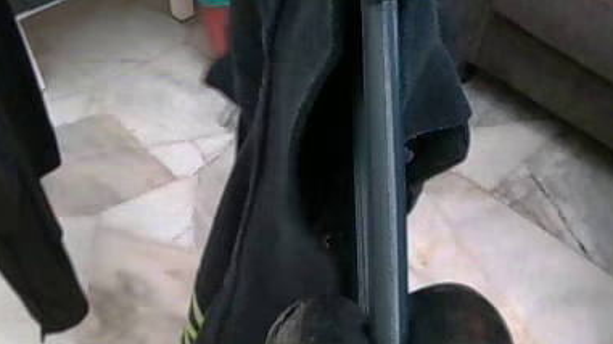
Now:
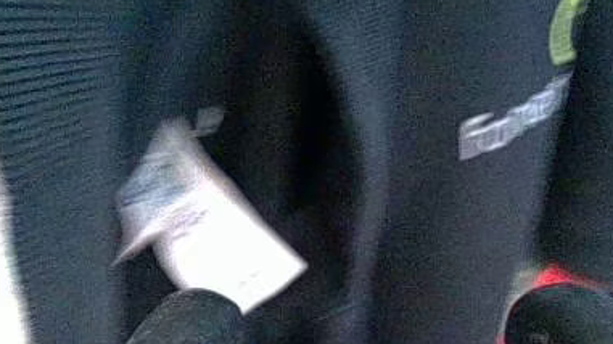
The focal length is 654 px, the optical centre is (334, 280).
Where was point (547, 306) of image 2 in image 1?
on the gripper
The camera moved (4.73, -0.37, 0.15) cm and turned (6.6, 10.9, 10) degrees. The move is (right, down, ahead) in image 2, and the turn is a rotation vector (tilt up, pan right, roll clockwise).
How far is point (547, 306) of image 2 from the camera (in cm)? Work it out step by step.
Same point in image 1: it moves with the camera, so can't triangulate
Estimated depth ≈ 9.0 cm
